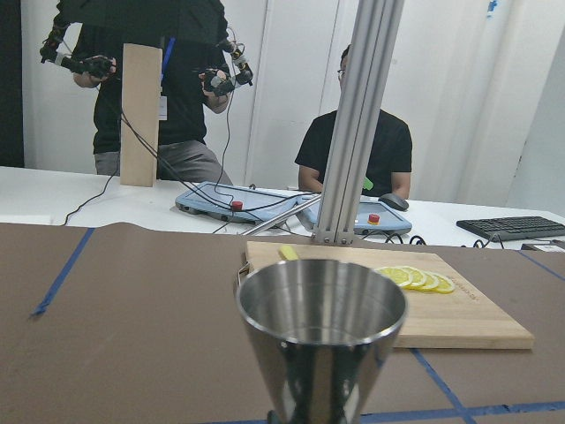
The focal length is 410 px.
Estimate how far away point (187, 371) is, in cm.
37.8
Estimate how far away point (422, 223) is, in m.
1.280
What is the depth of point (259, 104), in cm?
250.8
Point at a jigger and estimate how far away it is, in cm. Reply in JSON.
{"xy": [324, 318], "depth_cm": 14.1}
